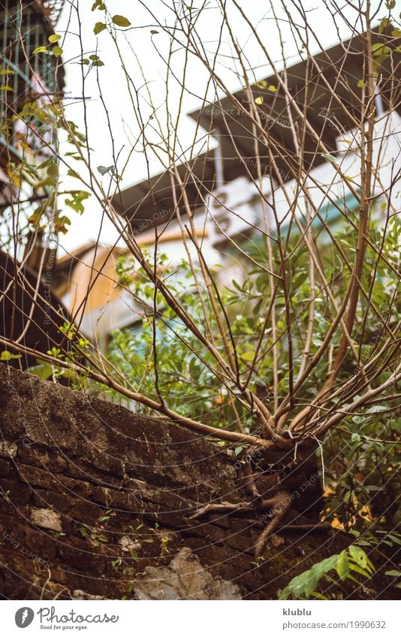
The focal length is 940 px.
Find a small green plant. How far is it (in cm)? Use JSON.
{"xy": [323, 569], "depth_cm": 250.6}
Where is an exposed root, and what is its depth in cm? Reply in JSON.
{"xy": [275, 521], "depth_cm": 300.3}
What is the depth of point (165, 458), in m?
2.905
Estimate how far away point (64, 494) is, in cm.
261.3
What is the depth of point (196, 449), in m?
2.996
